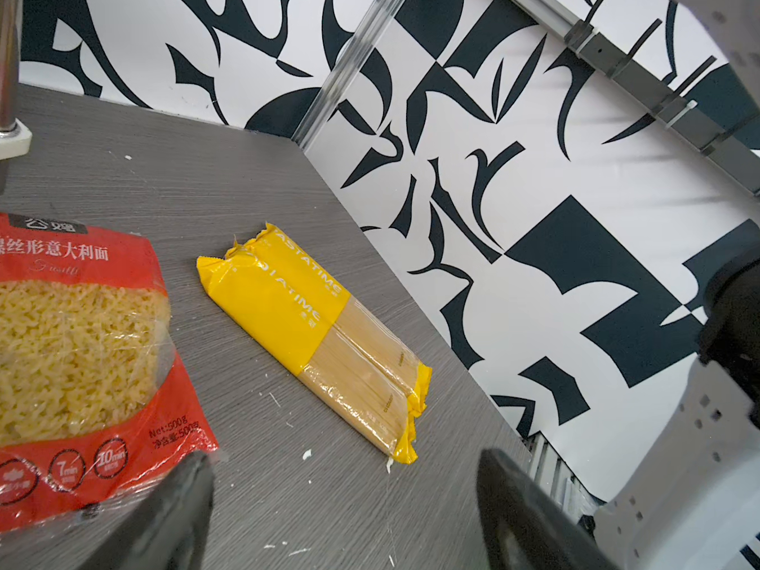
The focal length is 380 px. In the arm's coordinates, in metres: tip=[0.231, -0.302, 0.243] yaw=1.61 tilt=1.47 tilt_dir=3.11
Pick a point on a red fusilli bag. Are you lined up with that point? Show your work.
Red fusilli bag: pixel (16, 367)
Spot straight below the gripper: below the picture
Error right in the picture ~ -0.111 m
Error up in the picture ~ 0.108 m
Picture right, in the arm's axes = (cos(yaw), sin(yaw)) = (cos(1.61), sin(1.61)) = (-0.039, 0.999)
Picture up, in the arm's axes = (-sin(yaw), cos(yaw)) = (-0.999, -0.039)
Move = error right * picture right + error up * picture up = -0.111 * (-0.039, 0.999) + 0.108 * (-0.999, -0.039) = (-0.104, -0.115) m
Goal = tip + move = (0.231, -0.302) + (-0.104, -0.115) = (0.127, -0.417) m
Length of the move = sqrt((-0.104)**2 + (-0.115)**2) = 0.155 m
Lined up (within 0.02 m)? 0.155 >= 0.02, so no
